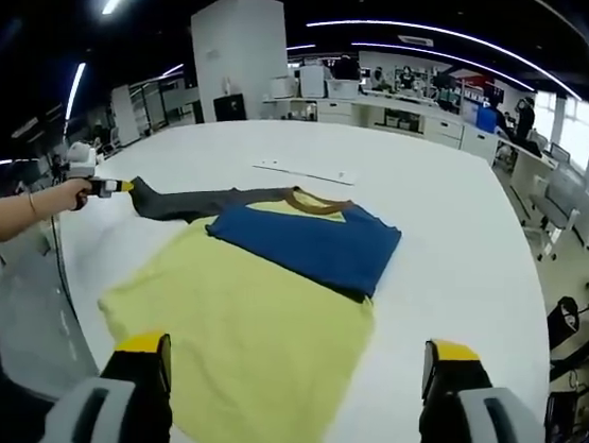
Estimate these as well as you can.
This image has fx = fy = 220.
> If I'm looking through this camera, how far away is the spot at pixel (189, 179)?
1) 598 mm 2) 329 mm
1
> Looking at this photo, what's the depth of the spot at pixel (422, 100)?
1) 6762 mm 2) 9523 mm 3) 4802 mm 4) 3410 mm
4
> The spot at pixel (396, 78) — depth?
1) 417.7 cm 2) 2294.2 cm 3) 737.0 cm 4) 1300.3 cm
1
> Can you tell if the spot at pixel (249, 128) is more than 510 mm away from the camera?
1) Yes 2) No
1
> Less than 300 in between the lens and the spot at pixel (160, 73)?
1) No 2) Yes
2
